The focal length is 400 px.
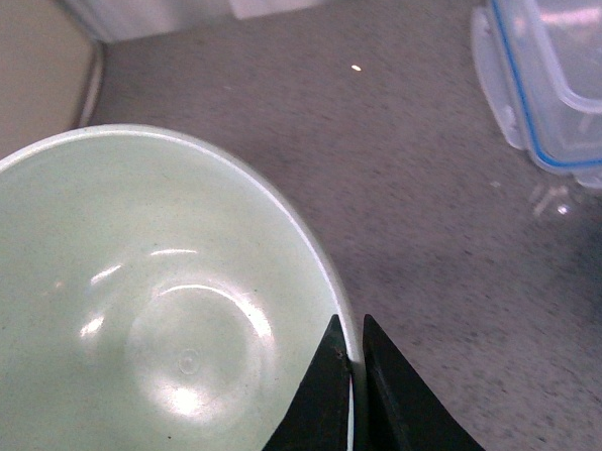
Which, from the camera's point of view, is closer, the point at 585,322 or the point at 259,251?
the point at 259,251

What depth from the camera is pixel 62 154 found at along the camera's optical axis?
10.0 centimetres

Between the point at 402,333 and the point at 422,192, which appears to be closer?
the point at 402,333

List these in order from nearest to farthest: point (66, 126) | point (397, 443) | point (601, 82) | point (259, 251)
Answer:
point (397, 443) → point (259, 251) → point (601, 82) → point (66, 126)

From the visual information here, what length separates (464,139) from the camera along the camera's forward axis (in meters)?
0.312

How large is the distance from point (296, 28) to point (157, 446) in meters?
0.396

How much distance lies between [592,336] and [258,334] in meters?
0.215

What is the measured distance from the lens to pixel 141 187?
0.122 m

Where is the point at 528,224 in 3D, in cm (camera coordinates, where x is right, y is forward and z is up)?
(15.6, 27.1, 0.1)

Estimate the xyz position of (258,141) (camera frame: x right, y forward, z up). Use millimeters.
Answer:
(-39, 365, 75)

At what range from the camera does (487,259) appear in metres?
0.269

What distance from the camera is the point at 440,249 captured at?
11.05 inches

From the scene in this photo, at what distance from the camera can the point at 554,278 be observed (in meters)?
0.253

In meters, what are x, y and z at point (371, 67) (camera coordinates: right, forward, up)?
(0.064, 0.367, 0.144)

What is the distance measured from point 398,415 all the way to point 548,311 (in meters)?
0.228

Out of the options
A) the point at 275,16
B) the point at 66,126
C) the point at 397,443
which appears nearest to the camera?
the point at 397,443

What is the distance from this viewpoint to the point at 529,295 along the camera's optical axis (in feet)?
0.829

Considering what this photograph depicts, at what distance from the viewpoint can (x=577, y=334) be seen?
23.7 centimetres

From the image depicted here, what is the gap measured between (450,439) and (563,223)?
0.846 feet

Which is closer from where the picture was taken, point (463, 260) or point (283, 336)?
point (283, 336)

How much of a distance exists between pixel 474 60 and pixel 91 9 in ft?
1.329

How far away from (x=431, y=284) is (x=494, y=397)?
0.078 m

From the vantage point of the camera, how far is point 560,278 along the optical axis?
9.92 inches
